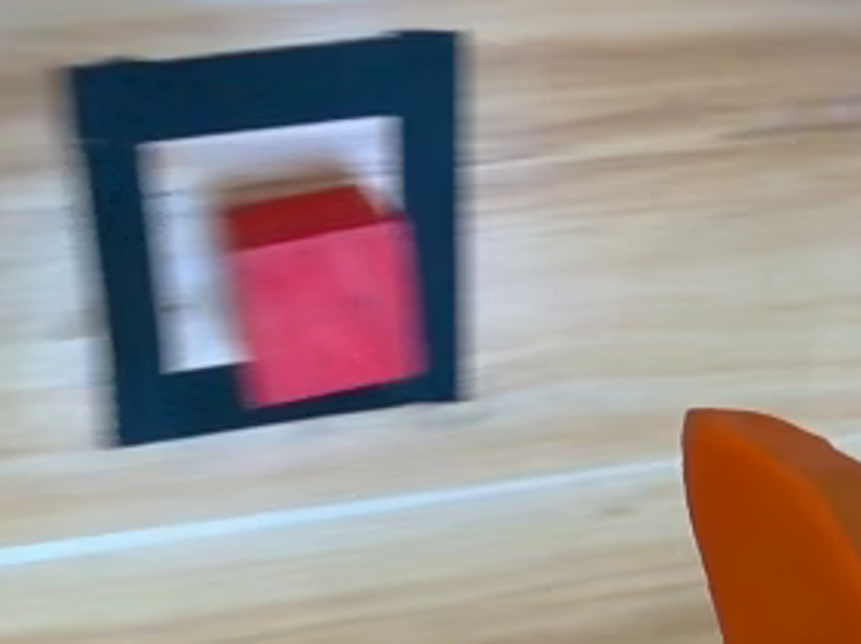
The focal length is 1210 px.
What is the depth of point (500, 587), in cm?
36.9
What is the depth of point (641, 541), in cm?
37.0
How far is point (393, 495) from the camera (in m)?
0.352
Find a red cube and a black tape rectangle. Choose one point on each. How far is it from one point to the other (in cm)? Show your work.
Red cube: at (323, 299), depth ~ 29.0 cm
Black tape rectangle: at (114, 253), depth ~ 31.4 cm
Offset across the image ~ 5.4 cm
Depth offset = 31.4 - 29.0 = 2.4 cm
Straight-line distance = sqrt(offset across the image**2 + depth offset**2) = sqrt(5.4**2 + 2.4**2) = 5.9 cm
